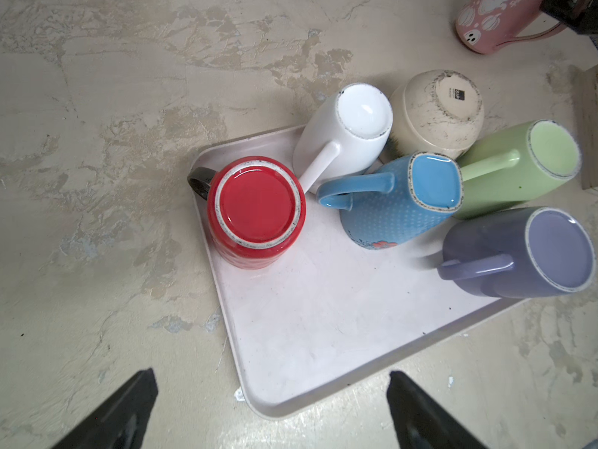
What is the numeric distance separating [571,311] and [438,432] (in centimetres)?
41.1

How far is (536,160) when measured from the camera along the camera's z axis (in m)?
0.244

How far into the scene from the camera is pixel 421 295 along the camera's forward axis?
0.304 m

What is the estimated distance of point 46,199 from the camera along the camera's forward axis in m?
0.232

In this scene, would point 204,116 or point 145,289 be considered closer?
point 145,289

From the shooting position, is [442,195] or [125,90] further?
[125,90]

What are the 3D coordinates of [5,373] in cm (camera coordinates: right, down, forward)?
(-26.9, 12.8, 20.5)

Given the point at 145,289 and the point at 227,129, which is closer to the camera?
the point at 145,289

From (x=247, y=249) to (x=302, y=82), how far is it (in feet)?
0.768

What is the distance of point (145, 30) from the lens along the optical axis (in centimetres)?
28.1

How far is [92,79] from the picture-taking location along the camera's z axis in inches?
10.22

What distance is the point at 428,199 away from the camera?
210 mm

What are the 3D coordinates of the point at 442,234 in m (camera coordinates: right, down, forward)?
(0.170, 0.010, 0.323)

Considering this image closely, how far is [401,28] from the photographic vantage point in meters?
0.363

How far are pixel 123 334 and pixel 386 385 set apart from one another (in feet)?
0.898

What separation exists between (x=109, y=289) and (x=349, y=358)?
25.4cm

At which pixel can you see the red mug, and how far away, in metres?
(256, 211), 0.187 metres

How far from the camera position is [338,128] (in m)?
0.212

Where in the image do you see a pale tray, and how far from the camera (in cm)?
(315, 330), 27.0 cm
